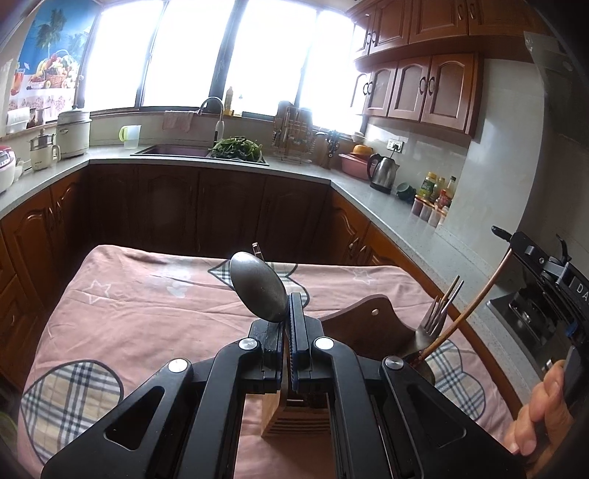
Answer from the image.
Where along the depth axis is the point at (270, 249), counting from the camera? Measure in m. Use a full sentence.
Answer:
The point at (270, 249) appears at a camera distance of 1.389 metres.
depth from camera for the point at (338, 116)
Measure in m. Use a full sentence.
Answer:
Seen from the camera, the point at (338, 116) lies at a depth of 1.739 metres.
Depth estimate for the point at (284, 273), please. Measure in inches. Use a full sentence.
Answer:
Looking through the camera, the point at (284, 273) is about 18.8 inches away.
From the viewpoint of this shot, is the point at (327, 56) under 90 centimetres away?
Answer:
No
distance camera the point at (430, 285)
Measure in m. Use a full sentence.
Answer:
From the viewpoint of this photo, the point at (430, 285) is 0.539 metres away.
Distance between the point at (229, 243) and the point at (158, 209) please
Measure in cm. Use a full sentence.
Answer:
A string stretched from the point at (229, 243) to the point at (158, 209) would measure 46.5 centimetres.
